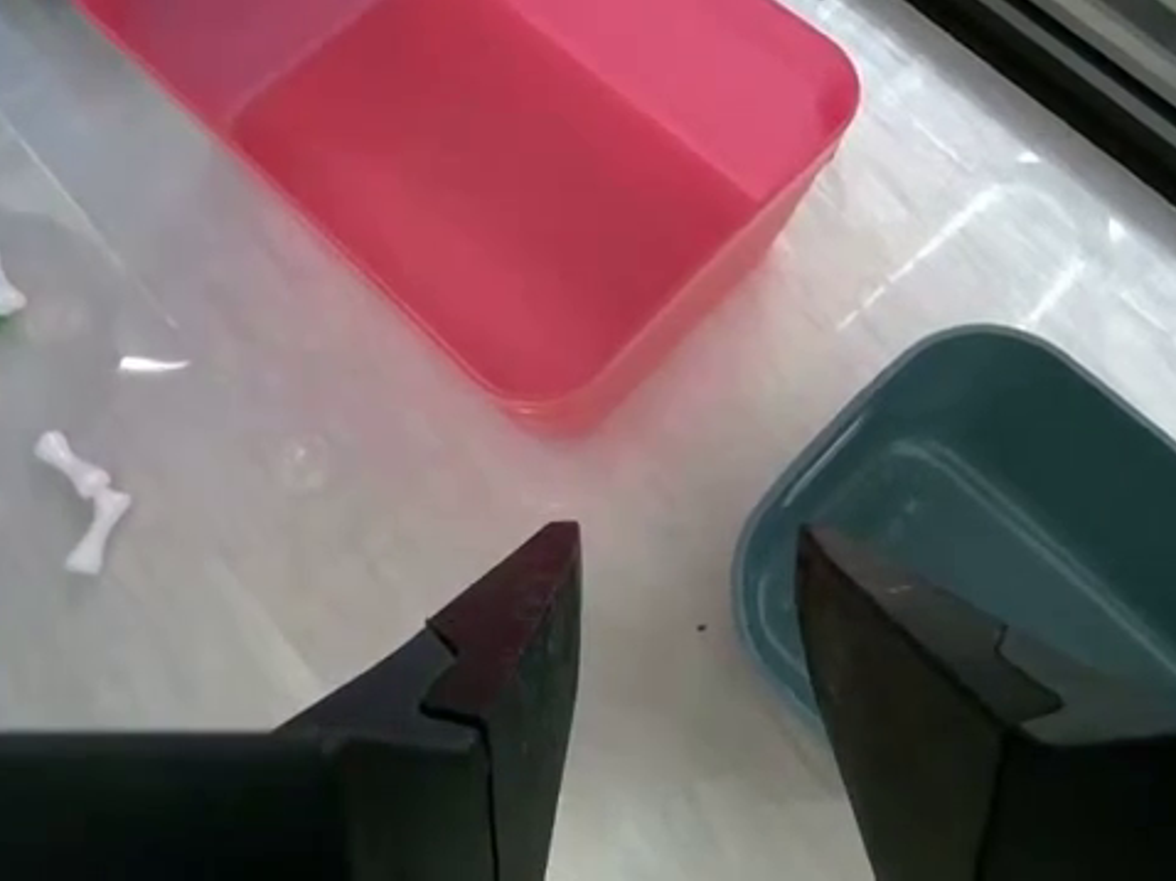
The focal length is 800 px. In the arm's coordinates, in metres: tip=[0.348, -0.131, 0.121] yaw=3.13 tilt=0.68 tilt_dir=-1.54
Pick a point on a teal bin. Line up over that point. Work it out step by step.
Teal bin: at (1032, 562)
Going straight down, the gripper lands at: (689, 635)
Offset right in the image ≈ 0.099 m
Offset up in the image ≈ 0.020 m
Image right, in the arm's axes = (cos(yaw), sin(yaw)) = (cos(3.13), sin(3.13)) = (-1.000, 0.012)
Image up, in the arm's axes = (-sin(yaw), cos(yaw)) = (-0.012, -1.000)
Move = offset right × image right + offset up × image up = 0.099 × (-1.000, 0.012) + 0.020 × (-0.012, -1.000) = (-0.099, -0.019) m
Target = tip + move = (0.348, -0.131) + (-0.099, -0.019) = (0.249, -0.150) m
Distance to move = √((-0.099)² + (-0.019)²) = 0.101 m
Lined up already (within 0.02 m)? 0.101 ≥ 0.02, so no
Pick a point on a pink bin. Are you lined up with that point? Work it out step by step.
Pink bin: at (515, 195)
Going straight down, the gripper lands at: (689, 635)
Offset right in the image ≈ -0.055 m
Offset up in the image ≈ 0.139 m
Image right, in the arm's axes = (cos(yaw), sin(yaw)) = (cos(3.13), sin(3.13)) = (-1.000, 0.012)
Image up, in the arm's axes = (-sin(yaw), cos(yaw)) = (-0.012, -1.000)
Move = offset right × image right + offset up × image up = -0.055 × (-1.000, 0.012) + 0.139 × (-0.012, -1.000) = (0.053, -0.140) m
Target = tip + move = (0.348, -0.131) + (0.053, -0.140) = (0.401, -0.271) m
Distance to move = √(0.053² + (-0.140)²) = 0.150 m
Lined up (within 0.02 m)? 0.150 ≥ 0.02, so no
